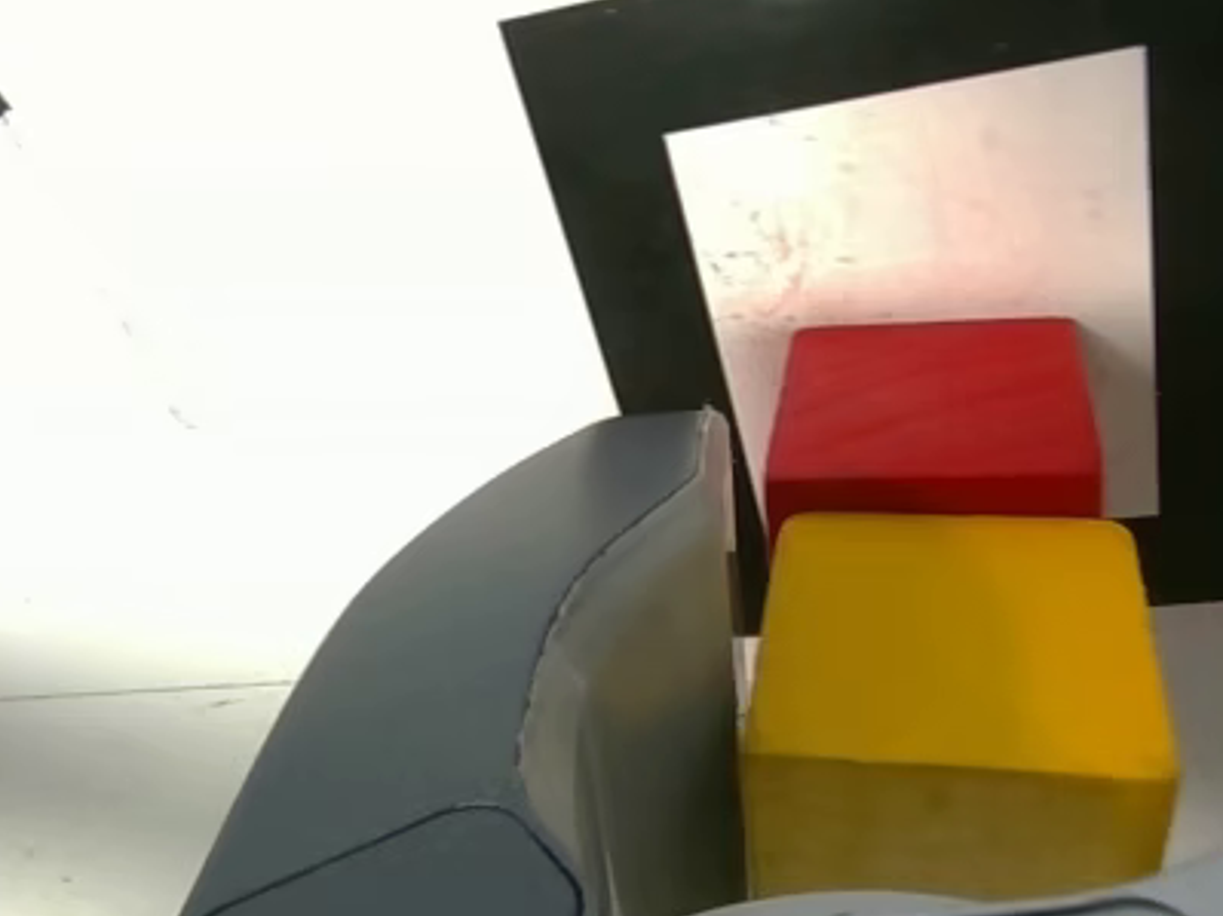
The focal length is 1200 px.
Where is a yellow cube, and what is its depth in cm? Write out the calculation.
Pixel: (954, 718)
Edges: (753, 703), (1167, 709)
Apparent span = √((1167 − 753)² + (709 − 703)²) = 414 px
Actual span ≈ 4.0 cm
Depth = focal length × actual span ÷ apparent span = 1200 × 4.0 ÷ 414 = 11.6 cm
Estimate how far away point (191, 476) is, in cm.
21.0
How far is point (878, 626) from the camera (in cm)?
12.6
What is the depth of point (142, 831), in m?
0.277
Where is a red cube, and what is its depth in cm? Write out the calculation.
Pixel: (899, 418)
Edges: (774, 434), (1093, 413)
Apparent span = √((1093 − 774)² + (434 − 413)²) = 320 px
Actual span ≈ 3.9 cm
Depth = focal length × actual span ÷ apparent span = 1200 × 3.9 ÷ 320 = 14.6 cm
